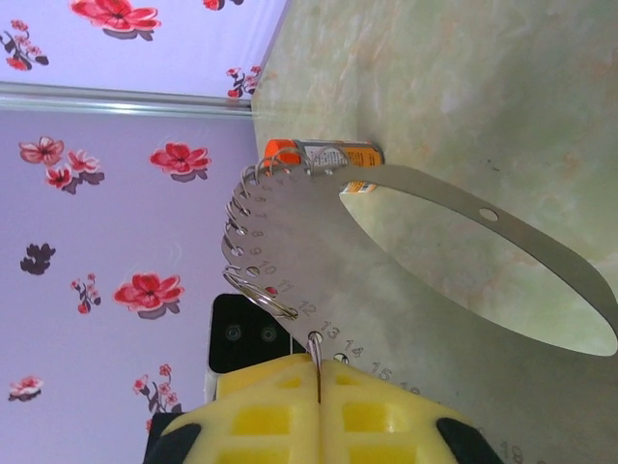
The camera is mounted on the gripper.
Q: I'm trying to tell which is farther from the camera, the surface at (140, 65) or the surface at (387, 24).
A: The surface at (140, 65).
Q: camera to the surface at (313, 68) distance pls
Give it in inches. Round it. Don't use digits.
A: Twenty inches.
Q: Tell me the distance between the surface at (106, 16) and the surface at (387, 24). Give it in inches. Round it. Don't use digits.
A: Eighteen inches.
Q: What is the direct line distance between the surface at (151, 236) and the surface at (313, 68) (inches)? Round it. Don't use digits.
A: Seventeen inches.
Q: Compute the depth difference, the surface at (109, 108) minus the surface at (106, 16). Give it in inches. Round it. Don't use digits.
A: Seven inches.
